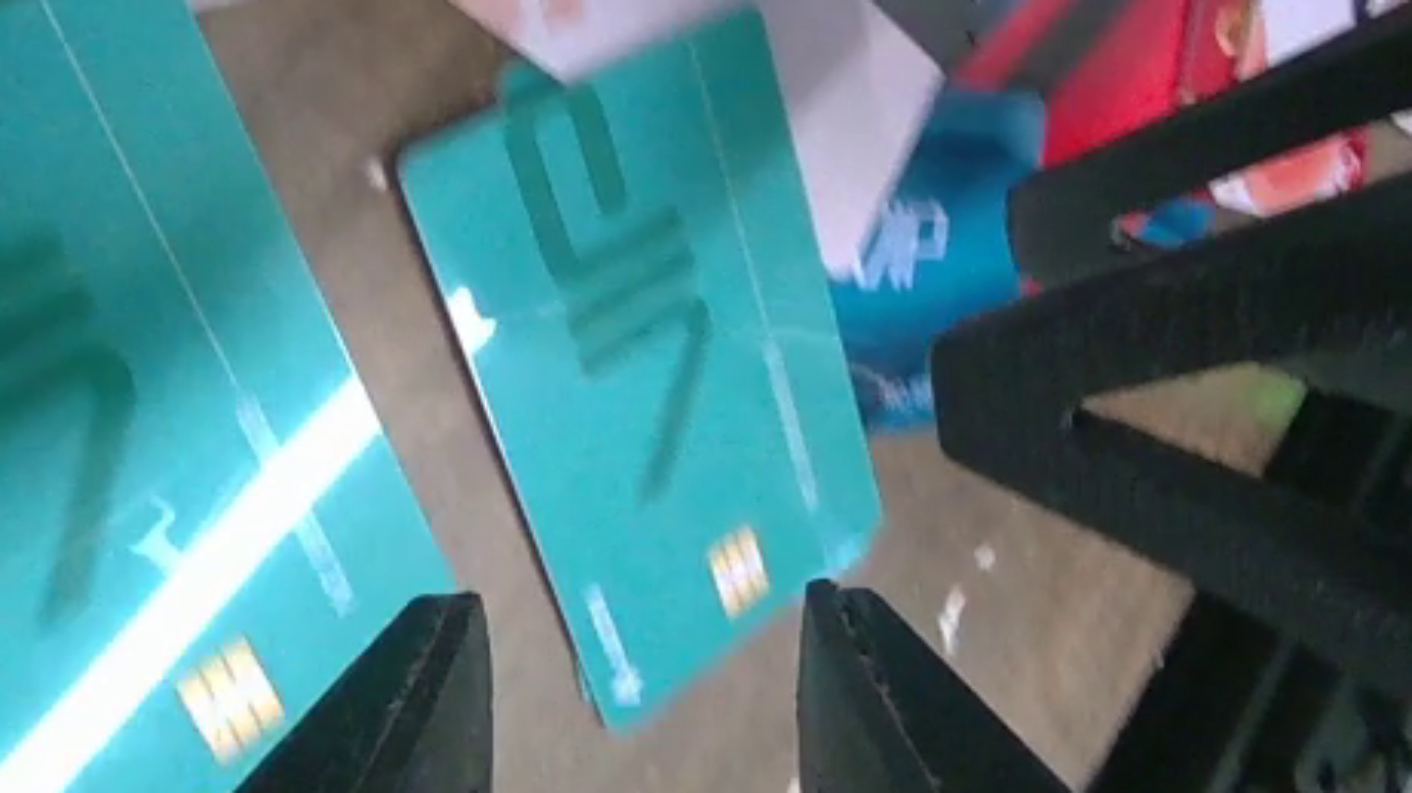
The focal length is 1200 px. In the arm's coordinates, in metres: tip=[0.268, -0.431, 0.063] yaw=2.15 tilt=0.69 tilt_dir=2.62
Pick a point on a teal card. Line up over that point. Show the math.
Teal card: at (611, 221)
Spot straight below the gripper: (381, 484)
Error right in the picture: about 0.030 m
Error up in the picture: about 0.027 m
Picture right, in the arm's axes = (cos(yaw), sin(yaw)) = (cos(2.15), sin(2.15)) = (-0.547, 0.837)
Picture up, in the arm's axes = (-sin(yaw), cos(yaw)) = (-0.837, -0.547)
Move = error right * picture right + error up * picture up = 0.030 * (-0.547, 0.837) + 0.027 * (-0.837, -0.547) = (-0.039, 0.010) m
New position = tip + move = (0.268, -0.431) + (-0.039, 0.010) = (0.229, -0.421) m
Length of the move = sqrt((-0.039)^2 + 0.010^2) = 0.040 m
Lined up to begin with (within 0.02 m)? 0.040 >= 0.02, so no
